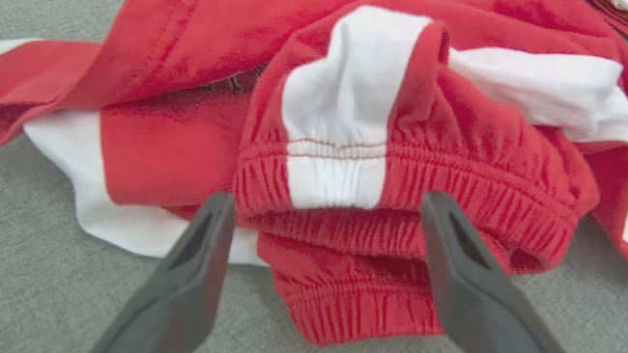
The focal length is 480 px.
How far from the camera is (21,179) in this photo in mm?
163

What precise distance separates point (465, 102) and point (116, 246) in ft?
0.385

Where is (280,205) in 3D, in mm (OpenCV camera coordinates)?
(-9, 7, 115)

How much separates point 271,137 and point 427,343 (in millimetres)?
92

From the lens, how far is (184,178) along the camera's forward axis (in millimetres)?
140

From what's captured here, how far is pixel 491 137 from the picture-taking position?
118 mm

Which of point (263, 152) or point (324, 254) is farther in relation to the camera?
point (324, 254)

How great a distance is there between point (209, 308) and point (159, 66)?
3.14 inches

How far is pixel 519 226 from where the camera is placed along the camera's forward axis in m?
0.125

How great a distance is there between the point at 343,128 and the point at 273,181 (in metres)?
0.021

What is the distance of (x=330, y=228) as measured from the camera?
13.2cm

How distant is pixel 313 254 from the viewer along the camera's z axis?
0.136m

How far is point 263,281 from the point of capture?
0.158 metres

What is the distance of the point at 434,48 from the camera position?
4.02 inches

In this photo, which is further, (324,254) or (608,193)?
(608,193)

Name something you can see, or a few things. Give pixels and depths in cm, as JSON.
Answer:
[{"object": "gathered waistband", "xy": [402, 209], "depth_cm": 12.6}]

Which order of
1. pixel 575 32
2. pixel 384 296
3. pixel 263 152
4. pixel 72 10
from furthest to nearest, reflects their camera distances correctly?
pixel 72 10 → pixel 575 32 → pixel 384 296 → pixel 263 152

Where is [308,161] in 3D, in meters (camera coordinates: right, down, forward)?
(-0.002, -0.004, 0.111)
